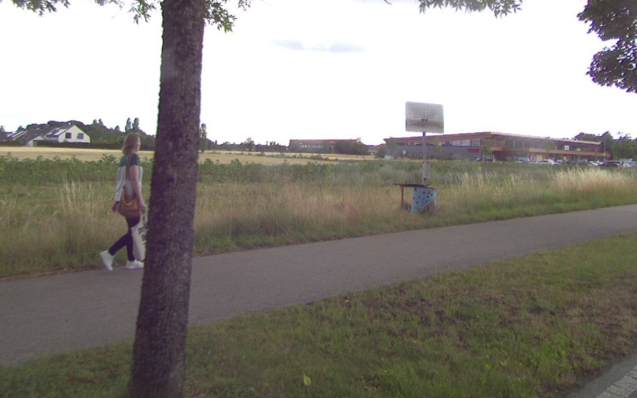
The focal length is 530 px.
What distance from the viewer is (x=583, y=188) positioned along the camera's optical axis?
18867 millimetres

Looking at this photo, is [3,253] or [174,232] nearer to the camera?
[3,253]

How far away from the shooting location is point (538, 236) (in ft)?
34.4

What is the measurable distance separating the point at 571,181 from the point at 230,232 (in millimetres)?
14421

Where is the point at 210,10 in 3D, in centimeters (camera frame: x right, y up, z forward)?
(-60, 101, 284)

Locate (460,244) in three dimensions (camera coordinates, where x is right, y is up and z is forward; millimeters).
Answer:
(2376, -729, 9300)

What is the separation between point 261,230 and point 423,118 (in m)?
5.59

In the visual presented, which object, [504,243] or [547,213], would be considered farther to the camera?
[547,213]

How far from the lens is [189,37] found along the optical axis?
271 cm

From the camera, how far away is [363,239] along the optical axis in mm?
9624

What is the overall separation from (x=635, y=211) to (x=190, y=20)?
16.6 metres

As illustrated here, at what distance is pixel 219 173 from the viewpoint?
28.6 metres

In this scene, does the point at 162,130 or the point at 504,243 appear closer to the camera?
the point at 162,130

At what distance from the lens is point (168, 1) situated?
8.54 feet

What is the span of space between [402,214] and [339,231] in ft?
8.18

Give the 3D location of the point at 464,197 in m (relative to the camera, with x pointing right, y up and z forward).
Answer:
(3.73, 0.06, 14.08)

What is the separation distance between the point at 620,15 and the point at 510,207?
5.33 m

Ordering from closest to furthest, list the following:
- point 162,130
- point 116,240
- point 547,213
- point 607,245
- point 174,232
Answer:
point 162,130
point 116,240
point 174,232
point 607,245
point 547,213

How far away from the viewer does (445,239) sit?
9930mm

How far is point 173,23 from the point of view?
2.69 metres

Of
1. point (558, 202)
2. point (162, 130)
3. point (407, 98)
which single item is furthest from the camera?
point (558, 202)

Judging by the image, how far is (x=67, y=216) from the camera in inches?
426

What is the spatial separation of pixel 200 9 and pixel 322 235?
23.4ft
